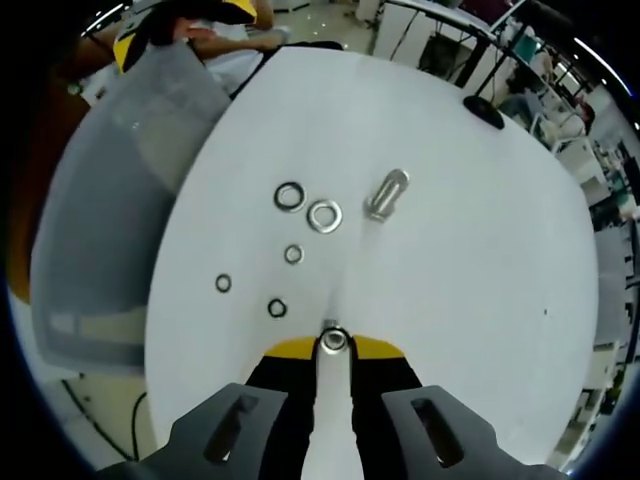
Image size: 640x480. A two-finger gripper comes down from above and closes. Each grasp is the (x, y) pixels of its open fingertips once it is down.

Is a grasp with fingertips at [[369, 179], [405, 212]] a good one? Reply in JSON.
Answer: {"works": true}

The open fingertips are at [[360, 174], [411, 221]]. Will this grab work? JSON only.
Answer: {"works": true}

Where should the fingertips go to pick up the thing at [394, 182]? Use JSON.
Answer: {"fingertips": [[368, 183], [404, 209]]}

